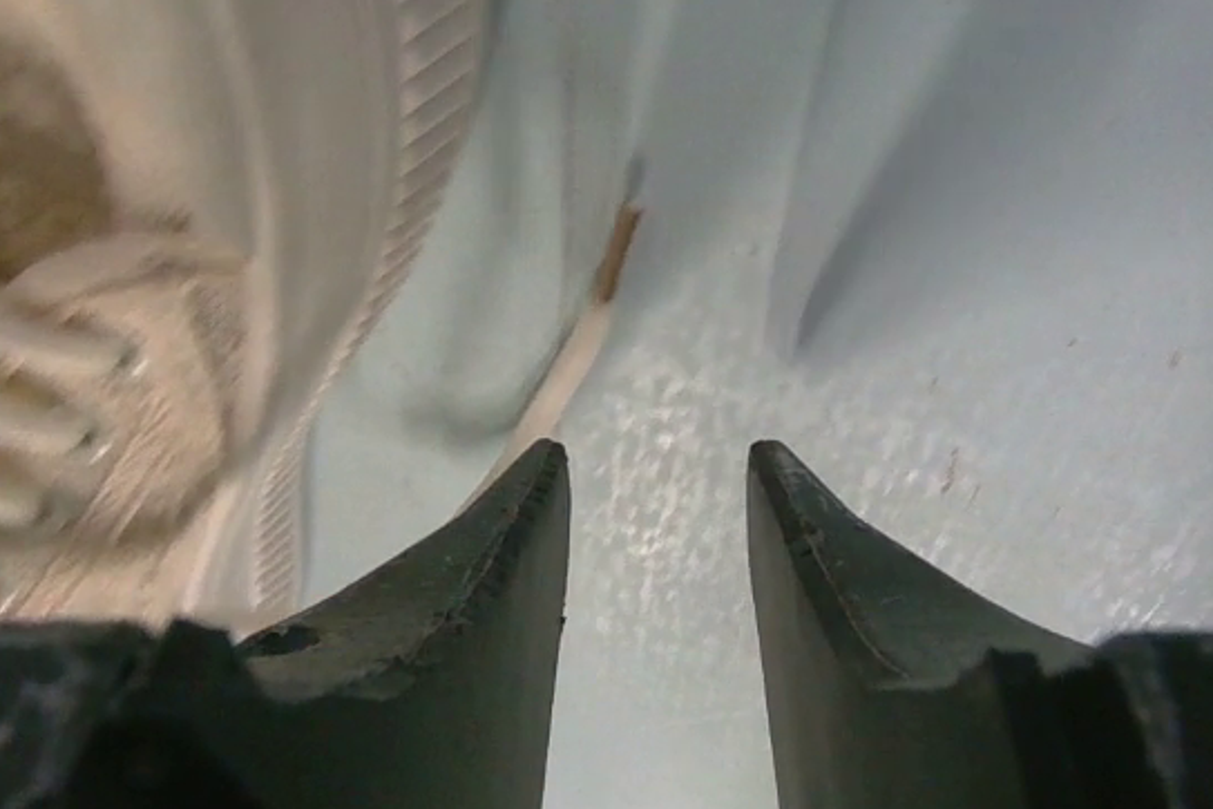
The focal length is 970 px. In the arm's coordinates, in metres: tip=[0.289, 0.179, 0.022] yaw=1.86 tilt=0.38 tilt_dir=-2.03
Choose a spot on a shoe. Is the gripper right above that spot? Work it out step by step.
Shoe: pixel (101, 30)
Where the gripper would land: (683, 393)
Error right in the picture ≈ -0.043 m
Error up in the picture ≈ 0.073 m
Picture right, in the arm's axes = (cos(yaw), sin(yaw)) = (cos(1.86), sin(1.86)) = (-0.285, 0.958)
Picture up, in the arm's axes = (-sin(yaw), cos(yaw)) = (-0.958, -0.285)
Move = error right × picture right + error up × picture up = -0.043 × (-0.285, 0.958) + 0.073 × (-0.958, -0.285) = (-0.058, -0.062) m
New position = tip + move = (0.289, 0.179) + (-0.058, -0.062) = (0.231, 0.117) m
Length of the move = √((-0.058)² + (-0.062)²) = 0.085 m
Lined up (within 0.02 m)? 0.085 ≥ 0.02, so no
